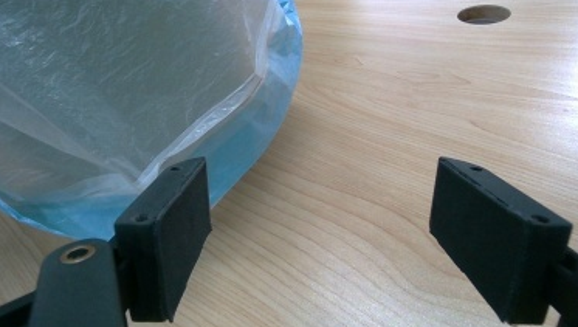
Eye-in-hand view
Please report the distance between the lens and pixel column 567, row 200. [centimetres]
18.0
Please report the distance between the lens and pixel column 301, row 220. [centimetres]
20.7
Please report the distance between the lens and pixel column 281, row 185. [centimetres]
23.2
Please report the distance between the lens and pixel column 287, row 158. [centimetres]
25.1
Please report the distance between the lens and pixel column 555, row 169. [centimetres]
19.6
